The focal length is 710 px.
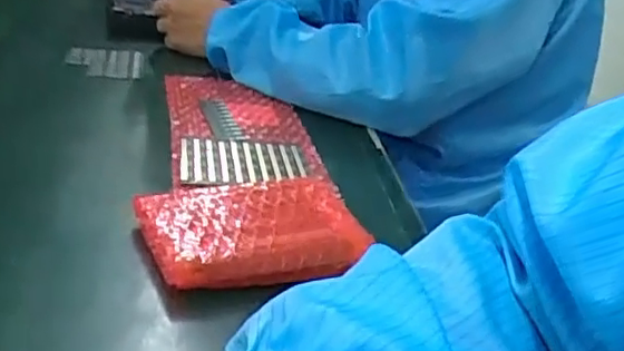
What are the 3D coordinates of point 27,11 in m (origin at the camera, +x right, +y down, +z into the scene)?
(-0.469, -0.270, 1.162)

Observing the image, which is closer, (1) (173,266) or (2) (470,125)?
(1) (173,266)

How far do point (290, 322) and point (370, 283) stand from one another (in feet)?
0.124

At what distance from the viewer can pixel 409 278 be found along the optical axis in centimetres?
29.3

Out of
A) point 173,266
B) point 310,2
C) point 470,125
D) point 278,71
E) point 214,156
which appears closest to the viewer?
point 173,266

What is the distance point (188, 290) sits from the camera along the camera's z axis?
1.266 ft

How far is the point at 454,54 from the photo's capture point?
2.085 ft

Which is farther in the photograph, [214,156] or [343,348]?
[214,156]

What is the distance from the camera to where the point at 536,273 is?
30.5 centimetres

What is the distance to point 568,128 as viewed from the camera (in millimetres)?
319

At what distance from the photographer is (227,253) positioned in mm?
398

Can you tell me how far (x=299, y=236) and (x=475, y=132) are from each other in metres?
0.419

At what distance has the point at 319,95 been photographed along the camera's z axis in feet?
2.205

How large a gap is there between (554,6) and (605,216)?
46.9 cm

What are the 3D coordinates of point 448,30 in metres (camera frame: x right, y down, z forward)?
(0.122, -0.129, 0.629)

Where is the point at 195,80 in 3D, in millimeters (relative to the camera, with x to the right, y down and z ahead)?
(-118, -96, 718)

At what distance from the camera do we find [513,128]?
0.795 metres

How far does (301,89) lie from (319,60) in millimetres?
37

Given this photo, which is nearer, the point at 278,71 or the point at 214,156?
the point at 214,156

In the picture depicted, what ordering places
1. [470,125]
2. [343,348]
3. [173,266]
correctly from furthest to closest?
[470,125] → [173,266] → [343,348]

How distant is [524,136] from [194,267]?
526 mm

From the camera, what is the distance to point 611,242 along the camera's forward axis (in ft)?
0.846

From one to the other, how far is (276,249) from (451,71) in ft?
1.029
